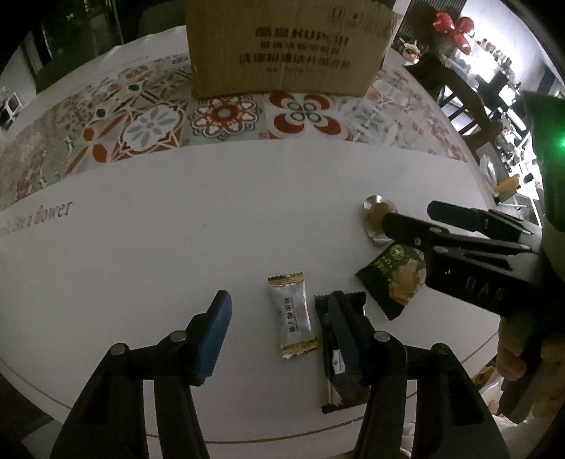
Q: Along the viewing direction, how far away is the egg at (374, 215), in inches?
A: 6.8 inches
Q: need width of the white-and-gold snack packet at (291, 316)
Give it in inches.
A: 0.8 inches
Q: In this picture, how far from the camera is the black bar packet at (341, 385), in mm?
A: 122 millimeters
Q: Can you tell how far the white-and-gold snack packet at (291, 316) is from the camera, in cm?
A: 13.6 centimeters
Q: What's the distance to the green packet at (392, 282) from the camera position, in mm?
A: 152 millimeters
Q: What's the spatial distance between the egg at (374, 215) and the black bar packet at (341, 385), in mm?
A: 136 millimeters
